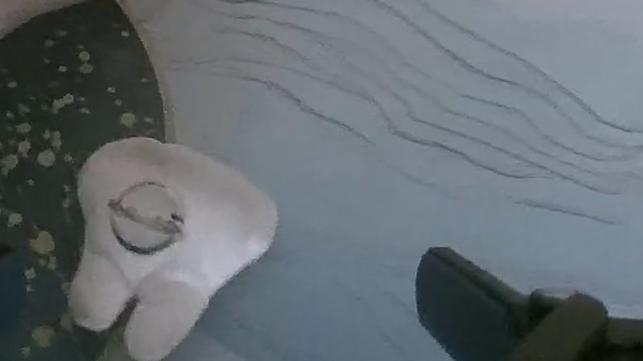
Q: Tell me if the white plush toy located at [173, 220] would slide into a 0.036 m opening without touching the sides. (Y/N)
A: N.
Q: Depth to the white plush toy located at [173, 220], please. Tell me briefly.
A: In camera coordinates, the white plush toy located at [173, 220] has a depth of 0.170 m.
